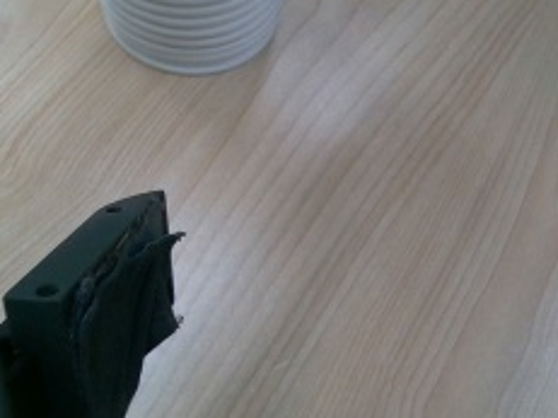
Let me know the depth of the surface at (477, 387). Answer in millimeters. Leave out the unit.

170

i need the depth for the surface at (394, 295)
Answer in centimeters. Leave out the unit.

18.1

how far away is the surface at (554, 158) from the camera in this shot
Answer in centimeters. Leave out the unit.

20.8

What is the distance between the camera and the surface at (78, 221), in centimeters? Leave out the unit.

18.5

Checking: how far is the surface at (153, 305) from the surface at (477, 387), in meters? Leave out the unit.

0.133

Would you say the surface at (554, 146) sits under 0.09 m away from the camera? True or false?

false

